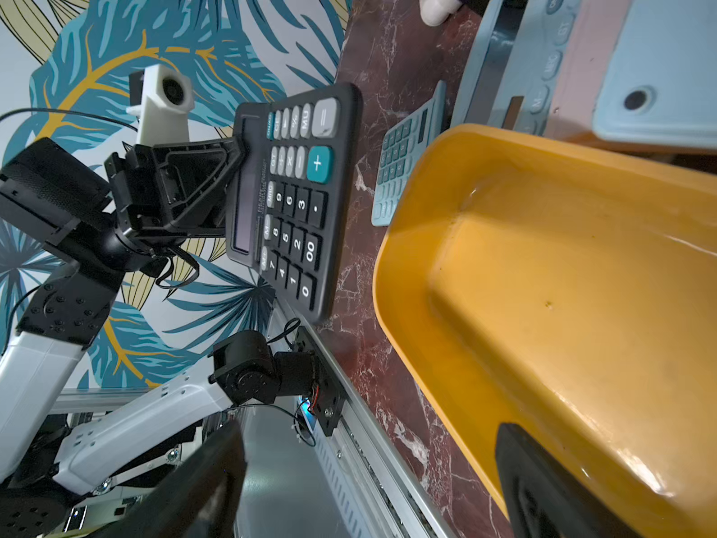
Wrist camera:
Q: Moving the shallow yellow-orange plastic storage box seen at [592, 284] toward the black calculator: is that a move to the left or to the right in this view?
A: left
Q: To reach the shallow yellow-orange plastic storage box seen at [592, 284], which vertical direction in the picture must the black calculator travel?
A: down
